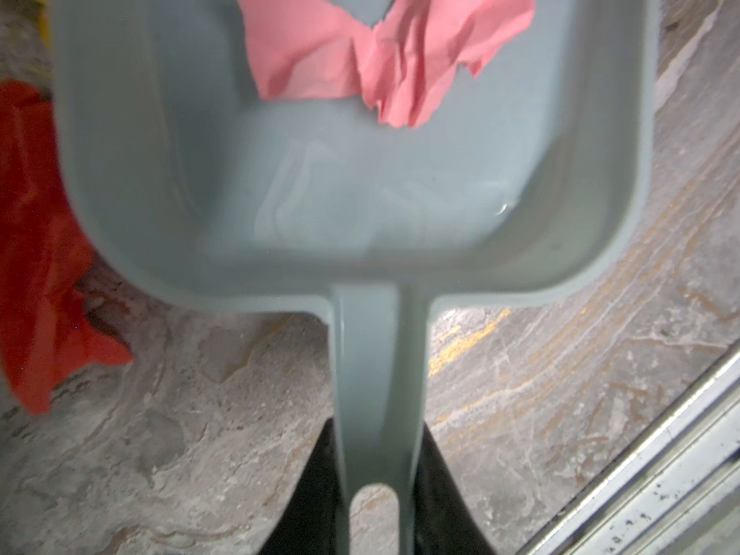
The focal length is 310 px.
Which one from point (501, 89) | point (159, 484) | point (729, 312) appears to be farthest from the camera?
point (159, 484)

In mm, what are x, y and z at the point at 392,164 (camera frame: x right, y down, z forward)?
(7, -31, 89)

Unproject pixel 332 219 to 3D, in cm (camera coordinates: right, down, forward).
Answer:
(-1.1, -1.6, 9.1)

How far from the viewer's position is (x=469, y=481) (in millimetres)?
144

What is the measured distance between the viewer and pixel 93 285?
11.0 centimetres

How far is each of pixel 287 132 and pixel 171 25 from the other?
0.037m

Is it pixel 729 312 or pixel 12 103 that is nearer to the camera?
pixel 12 103

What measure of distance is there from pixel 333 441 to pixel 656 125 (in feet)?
0.436

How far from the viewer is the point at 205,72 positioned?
8.2 cm

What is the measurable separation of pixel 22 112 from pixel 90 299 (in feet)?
0.183

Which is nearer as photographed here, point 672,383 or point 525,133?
point 525,133

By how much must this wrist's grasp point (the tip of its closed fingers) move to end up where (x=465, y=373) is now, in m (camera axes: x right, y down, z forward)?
(0.036, -0.011, 0.028)

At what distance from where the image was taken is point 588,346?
0.122 metres

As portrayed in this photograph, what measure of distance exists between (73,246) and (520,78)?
0.454 feet

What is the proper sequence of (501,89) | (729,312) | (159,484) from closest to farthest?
(501,89), (729,312), (159,484)

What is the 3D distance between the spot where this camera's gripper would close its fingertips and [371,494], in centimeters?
6.6

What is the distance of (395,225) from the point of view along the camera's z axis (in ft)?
0.301

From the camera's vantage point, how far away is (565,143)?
8.4 centimetres

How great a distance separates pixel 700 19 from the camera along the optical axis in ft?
0.279

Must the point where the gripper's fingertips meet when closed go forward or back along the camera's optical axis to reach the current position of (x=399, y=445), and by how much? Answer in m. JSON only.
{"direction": "back", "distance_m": 0.021}

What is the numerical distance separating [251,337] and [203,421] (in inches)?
1.65

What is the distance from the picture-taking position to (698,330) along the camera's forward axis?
120 millimetres

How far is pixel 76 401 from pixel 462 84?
17.3cm

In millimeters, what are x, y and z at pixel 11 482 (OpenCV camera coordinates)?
(-148, 79, 138)

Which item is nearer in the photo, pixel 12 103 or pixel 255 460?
pixel 12 103

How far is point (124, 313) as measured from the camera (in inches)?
4.47

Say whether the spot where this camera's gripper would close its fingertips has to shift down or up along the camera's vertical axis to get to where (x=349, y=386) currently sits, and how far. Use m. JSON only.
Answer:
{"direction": "up", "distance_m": 0.023}
